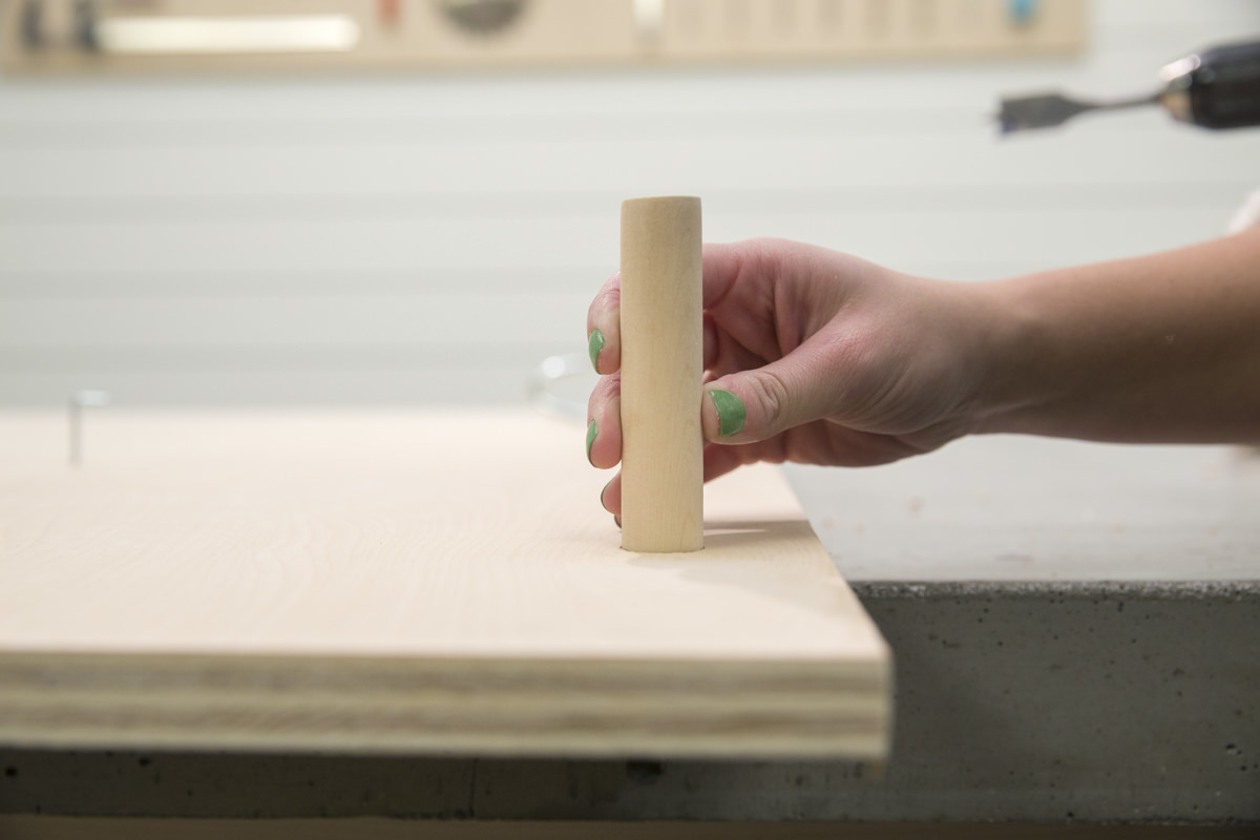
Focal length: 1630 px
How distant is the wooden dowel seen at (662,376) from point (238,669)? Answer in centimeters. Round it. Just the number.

20

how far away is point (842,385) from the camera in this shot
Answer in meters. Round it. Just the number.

0.65

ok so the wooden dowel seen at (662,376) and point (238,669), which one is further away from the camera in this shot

wooden dowel seen at (662,376)

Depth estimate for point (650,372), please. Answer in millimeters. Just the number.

604

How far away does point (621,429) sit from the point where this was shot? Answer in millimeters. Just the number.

621

